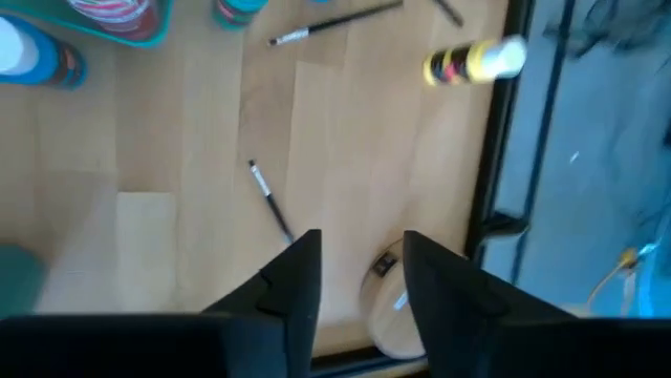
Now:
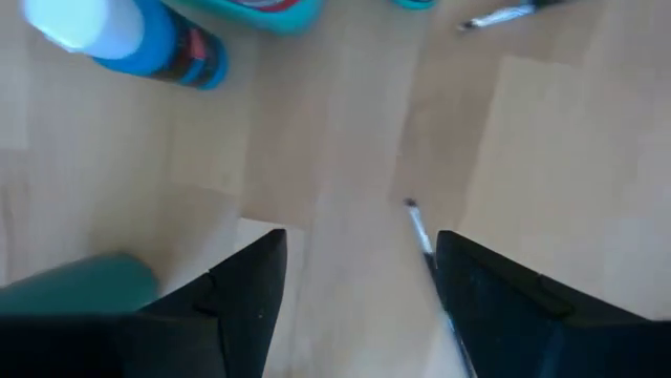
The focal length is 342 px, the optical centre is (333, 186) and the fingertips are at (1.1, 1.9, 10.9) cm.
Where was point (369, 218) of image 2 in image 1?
[223, 177]
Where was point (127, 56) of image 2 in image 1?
[27, 73]
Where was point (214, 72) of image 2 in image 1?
[80, 77]
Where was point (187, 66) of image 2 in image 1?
[64, 75]
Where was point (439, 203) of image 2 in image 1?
[272, 160]
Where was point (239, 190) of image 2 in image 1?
[114, 169]
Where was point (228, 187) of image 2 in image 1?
[102, 168]
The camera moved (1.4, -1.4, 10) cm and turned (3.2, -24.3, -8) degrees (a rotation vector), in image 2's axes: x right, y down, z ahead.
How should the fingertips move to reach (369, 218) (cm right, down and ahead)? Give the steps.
Match in image 1: (223, 177)
Lens distortion: small
With the camera's turn undone = (223, 177) rotated by (-3.2, 24.3, 8) degrees = (372, 192)
Disparity in y = 192 - 218 = -26 px
Pixels from centre = 192 - 186 = 6 px
Depth = (focal length * move down - pixels from centre * move ahead) / disparity = (342 * (-1.4) - 6 * 10) / (-26) = (-478.8 - 60) / (-26) = -538.8 / (-26) = 20.7 cm
Right of the camera = (x - centre x) * depth / focal length = (369 - 333) * 20.7 / 342 = 2.2 cm
Down from the camera = (y - centre y) * depth / focal length = (218 - 186) * 20.7 / 342 = 1.9 cm
Offset = (right, down, depth) - fingertips = (2.2, 1.9, 20.7) - (1.1, 1.9, 10.9) = (1.1, 0.0, 9.8) cm
Between the fingers? no
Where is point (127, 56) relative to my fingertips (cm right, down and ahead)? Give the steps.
Match in image 1: (27, 73)
Lens distortion: small
With the camera's turn undone = (27, 73) rotated by (-3.2, 24.3, 8) degrees = (239, 92)
Disparity in x = 239 - 127 = 112 px
Pixels from centre = 239 - 333 = -94 px
Depth = (focal length * move right - pixels from centre * move ahead) / disparity = (342 * 1.4 - (-94) * 10) / 112 = (478.8 - (-940)) / 112 = 1418.8 / 112 = 12.7 cm
Right of the camera = (x - centre x) * depth / focal length = (127 - 333) * 12.7 / 342 = -7.6 cm
Down from the camera = (y - centre y) * depth / focal length = (56 - 186) * 12.7 / 342 = -4.8 cm
Offset = (right, down, depth) - fingertips = (-7.6, -4.8, 12.7) - (1.1, 1.9, 10.9) = (-8.7, -6.7, 1.8) cm
Between the fingers? no
